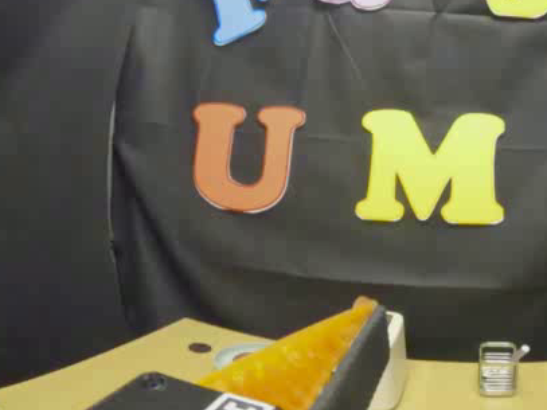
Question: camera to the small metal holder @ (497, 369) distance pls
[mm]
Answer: 676 mm

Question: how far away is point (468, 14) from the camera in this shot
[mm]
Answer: 966 mm

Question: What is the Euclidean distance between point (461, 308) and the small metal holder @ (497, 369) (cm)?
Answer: 25 cm

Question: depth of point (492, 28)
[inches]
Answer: 37 in

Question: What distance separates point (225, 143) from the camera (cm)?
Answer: 123 cm

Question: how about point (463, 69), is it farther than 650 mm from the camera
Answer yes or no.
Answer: yes

